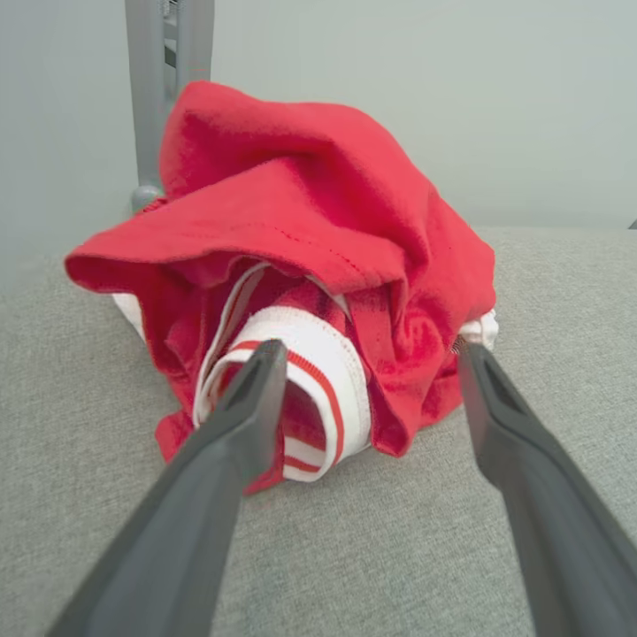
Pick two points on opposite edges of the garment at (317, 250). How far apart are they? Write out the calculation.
Actual size ≈ 13.7 cm
Opposite edges: (169, 382), (413, 165)
Apparent size = √((413 - 169)² + (382 - 165)²) = 327 px
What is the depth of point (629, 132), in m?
0.734
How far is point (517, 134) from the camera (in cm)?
65.9
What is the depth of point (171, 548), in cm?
6.2
